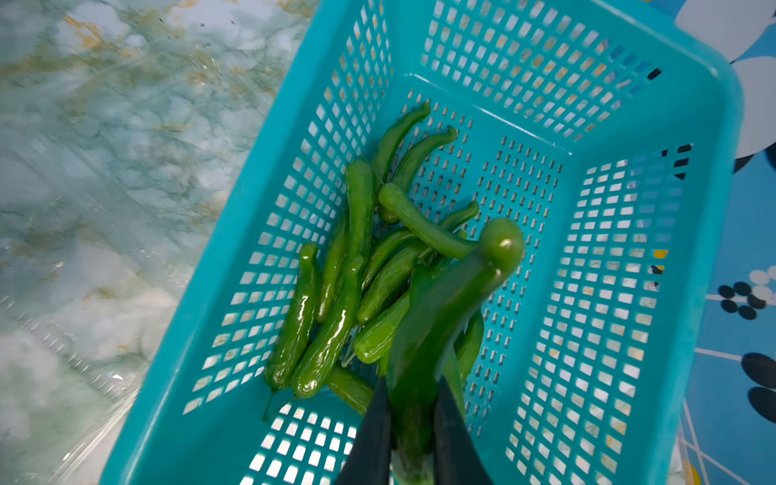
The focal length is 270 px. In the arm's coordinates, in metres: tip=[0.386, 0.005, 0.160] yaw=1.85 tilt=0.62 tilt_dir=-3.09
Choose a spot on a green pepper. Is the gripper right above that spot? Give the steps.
Green pepper: pixel (295, 332)
Where the gripper would land: (381, 339)
Gap right in the picture ~ -0.058 m
Gap up in the picture ~ 0.002 m
Picture right, in the arm's axes = (cos(yaw), sin(yaw)) = (cos(1.85), sin(1.85)) = (-0.276, 0.961)
Picture up, in the arm's axes = (-sin(yaw), cos(yaw)) = (-0.961, -0.276)
Move = gap right * picture right + gap up * picture up = -0.058 * (-0.276, 0.961) + 0.002 * (-0.961, -0.276) = (0.014, -0.056) m
Goal = tip + move = (0.386, 0.005) + (0.014, -0.056) = (0.400, -0.051) m
Length of the move = sqrt(0.014**2 + (-0.056)**2) = 0.058 m
Lined up (within 0.02 m)? 0.058 >= 0.02, so no
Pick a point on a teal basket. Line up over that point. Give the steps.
Teal basket: pixel (591, 106)
Where the gripper would land: (381, 339)
Gap right in the picture ~ 0.174 m
Gap up in the picture ~ 0.172 m
Picture right, in the arm's axes = (cos(yaw), sin(yaw)) = (cos(1.85), sin(1.85)) = (-0.276, 0.961)
Picture up, in the arm's axes = (-sin(yaw), cos(yaw)) = (-0.961, -0.276)
Move = gap right * picture right + gap up * picture up = 0.174 * (-0.276, 0.961) + 0.172 * (-0.961, -0.276) = (-0.213, 0.120) m
Goal = tip + move = (0.386, 0.005) + (-0.213, 0.120) = (0.173, 0.125) m
Length of the move = sqrt((-0.213)**2 + 0.120**2) = 0.244 m
Lined up already (within 0.02 m)? 0.244 >= 0.02, so no
